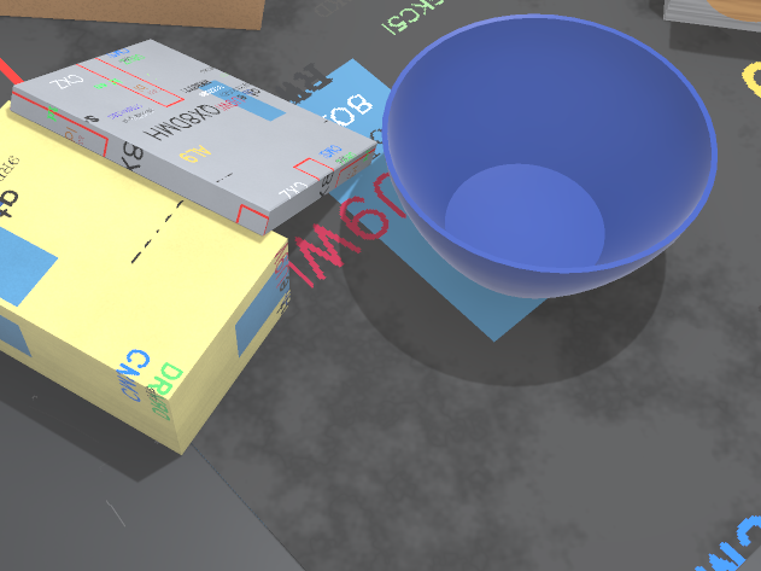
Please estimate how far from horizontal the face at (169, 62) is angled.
31 deg
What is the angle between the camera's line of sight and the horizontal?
58 deg
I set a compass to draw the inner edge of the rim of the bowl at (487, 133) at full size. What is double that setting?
4.1 in
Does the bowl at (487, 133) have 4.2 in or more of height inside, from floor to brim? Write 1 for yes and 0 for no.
0
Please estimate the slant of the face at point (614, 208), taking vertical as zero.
32 deg
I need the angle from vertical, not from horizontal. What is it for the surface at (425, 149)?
27 deg
